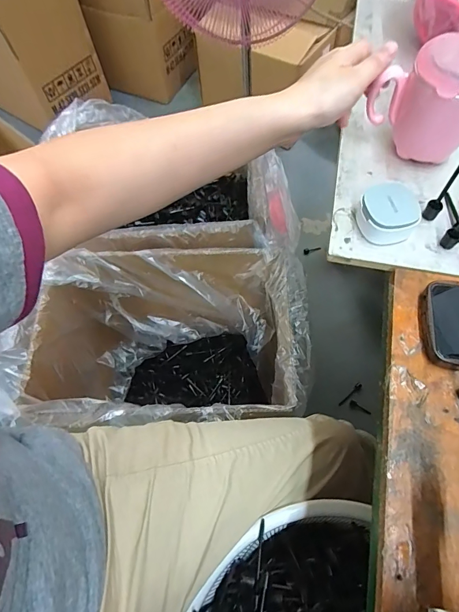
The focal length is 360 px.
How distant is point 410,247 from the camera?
1.152ft

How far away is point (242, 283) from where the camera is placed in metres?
0.732

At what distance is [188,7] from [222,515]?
897 mm

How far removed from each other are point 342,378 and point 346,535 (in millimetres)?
629

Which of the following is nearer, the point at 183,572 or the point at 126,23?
the point at 183,572

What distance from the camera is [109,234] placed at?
717 mm

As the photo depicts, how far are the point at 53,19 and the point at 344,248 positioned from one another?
4.699 ft

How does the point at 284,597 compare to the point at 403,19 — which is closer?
the point at 284,597

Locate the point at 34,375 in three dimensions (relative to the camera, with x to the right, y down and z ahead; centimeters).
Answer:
(-31.1, 11.4, 59.2)

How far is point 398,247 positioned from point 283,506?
1.036ft

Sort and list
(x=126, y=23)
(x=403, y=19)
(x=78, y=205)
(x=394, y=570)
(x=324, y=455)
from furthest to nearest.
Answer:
(x=126, y=23) → (x=403, y=19) → (x=324, y=455) → (x=78, y=205) → (x=394, y=570)

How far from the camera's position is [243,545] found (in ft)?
1.261

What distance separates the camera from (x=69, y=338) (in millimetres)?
719

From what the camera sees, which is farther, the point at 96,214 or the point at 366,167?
the point at 366,167

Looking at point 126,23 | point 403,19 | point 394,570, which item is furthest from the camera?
point 126,23

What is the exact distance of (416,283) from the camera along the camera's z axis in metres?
0.329

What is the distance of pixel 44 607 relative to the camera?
0.785ft

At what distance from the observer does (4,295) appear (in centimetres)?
21.8

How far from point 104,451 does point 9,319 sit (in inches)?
8.41

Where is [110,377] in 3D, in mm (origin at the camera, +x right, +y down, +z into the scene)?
(-280, 172, 861)

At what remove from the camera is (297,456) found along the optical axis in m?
0.413

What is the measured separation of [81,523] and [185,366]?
0.597 metres

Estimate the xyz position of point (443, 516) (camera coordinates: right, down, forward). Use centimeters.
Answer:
(15.3, 15.1, 23.4)
